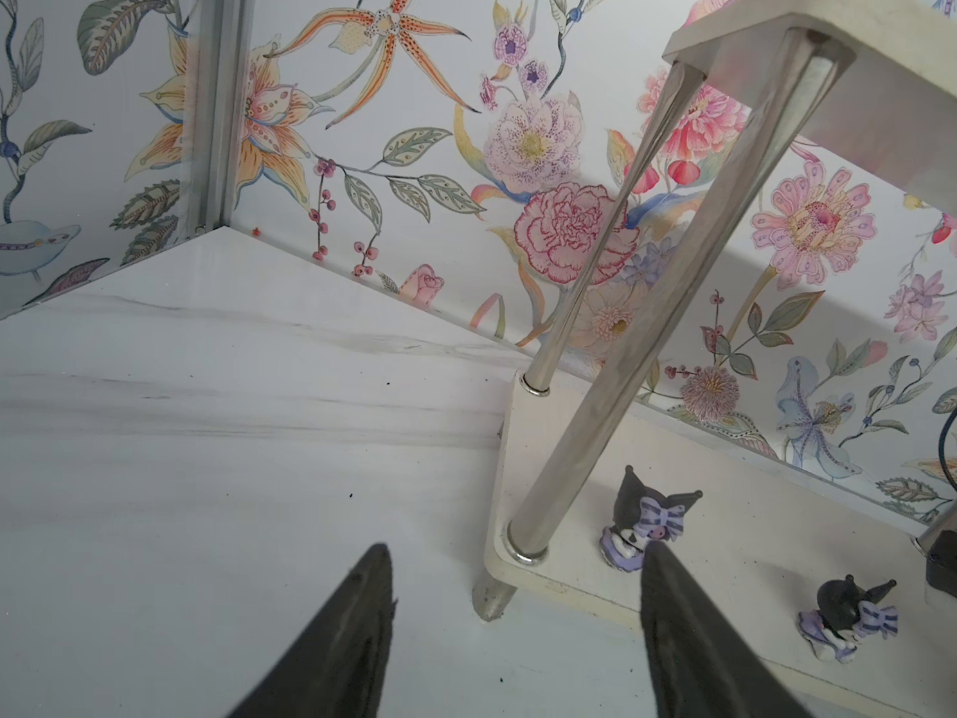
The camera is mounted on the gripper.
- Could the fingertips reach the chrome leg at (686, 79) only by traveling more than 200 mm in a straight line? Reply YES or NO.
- YES
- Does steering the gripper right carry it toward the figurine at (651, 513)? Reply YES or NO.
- YES
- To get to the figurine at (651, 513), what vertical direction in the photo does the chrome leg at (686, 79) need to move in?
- down
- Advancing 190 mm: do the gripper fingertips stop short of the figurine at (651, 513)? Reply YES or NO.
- NO
